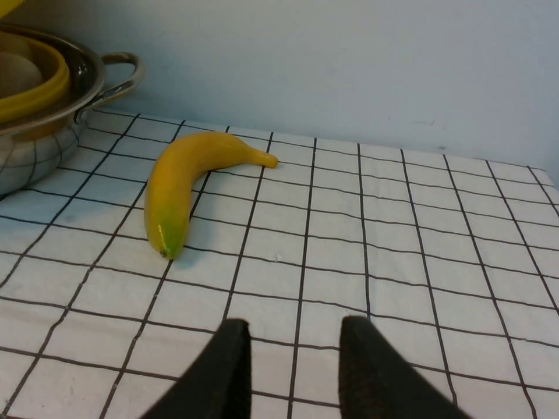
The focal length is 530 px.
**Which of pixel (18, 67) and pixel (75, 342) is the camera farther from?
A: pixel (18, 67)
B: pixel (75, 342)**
A

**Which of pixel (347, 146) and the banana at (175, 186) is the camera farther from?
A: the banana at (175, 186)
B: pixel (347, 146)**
B

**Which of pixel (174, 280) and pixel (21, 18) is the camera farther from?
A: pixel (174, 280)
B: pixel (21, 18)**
B

